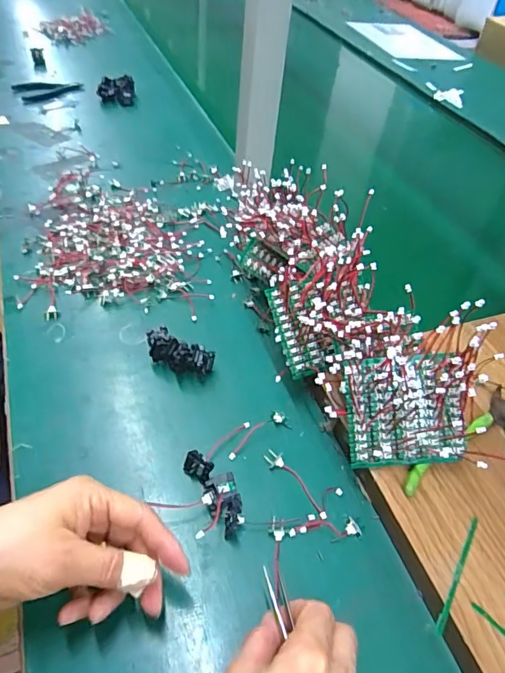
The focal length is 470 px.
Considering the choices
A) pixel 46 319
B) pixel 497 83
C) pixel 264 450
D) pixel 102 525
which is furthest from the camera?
pixel 497 83

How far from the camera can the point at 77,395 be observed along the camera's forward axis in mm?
420

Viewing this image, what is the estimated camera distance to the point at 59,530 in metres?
0.262

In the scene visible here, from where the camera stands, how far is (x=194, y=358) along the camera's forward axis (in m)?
0.428

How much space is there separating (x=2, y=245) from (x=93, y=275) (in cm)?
13.3

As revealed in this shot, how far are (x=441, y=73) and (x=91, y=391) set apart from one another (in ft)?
3.582

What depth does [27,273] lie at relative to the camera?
0.520 meters

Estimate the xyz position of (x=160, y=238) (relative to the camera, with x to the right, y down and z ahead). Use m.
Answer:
(-0.110, -0.118, 0.568)

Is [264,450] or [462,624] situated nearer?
[462,624]

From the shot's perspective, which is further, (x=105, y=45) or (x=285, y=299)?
(x=105, y=45)

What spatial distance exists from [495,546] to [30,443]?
0.362 m

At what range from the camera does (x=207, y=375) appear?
44.0cm

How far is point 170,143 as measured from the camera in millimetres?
746

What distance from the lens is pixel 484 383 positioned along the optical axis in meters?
0.422

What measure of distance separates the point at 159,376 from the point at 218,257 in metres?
0.181

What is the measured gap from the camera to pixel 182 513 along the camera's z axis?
35.0cm

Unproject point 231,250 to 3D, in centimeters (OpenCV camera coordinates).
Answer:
(-2.4, -10.1, 56.2)

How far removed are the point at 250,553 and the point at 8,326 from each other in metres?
0.323

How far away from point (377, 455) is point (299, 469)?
65 millimetres

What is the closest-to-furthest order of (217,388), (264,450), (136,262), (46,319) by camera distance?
1. (264,450)
2. (217,388)
3. (46,319)
4. (136,262)

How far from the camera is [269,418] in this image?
412 millimetres

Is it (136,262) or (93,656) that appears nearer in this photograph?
(93,656)

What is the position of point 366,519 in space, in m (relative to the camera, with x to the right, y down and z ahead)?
(0.086, 0.139, 0.360)
